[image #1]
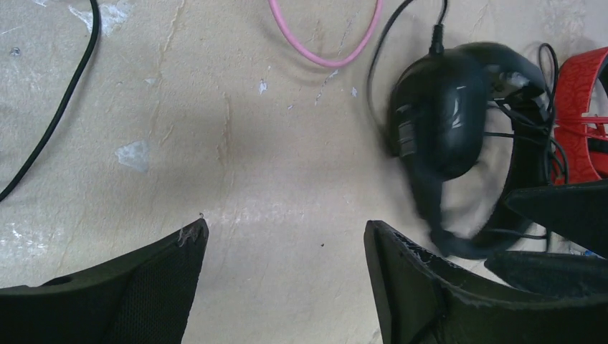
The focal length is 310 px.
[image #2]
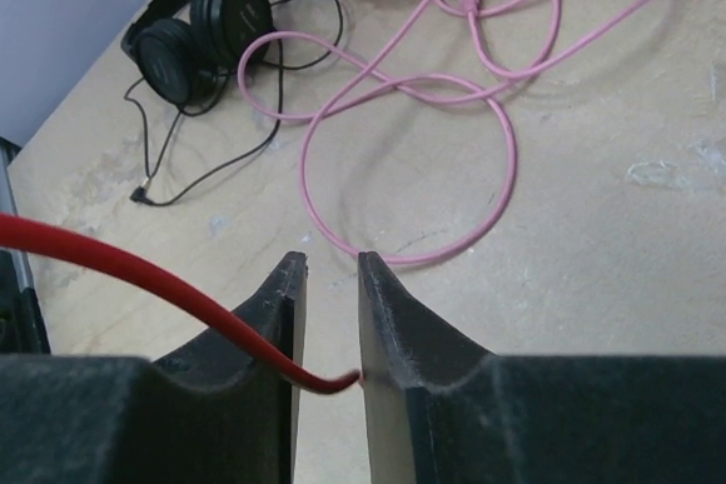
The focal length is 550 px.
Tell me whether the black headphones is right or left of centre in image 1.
Right
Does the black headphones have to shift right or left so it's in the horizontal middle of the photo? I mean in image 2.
Right
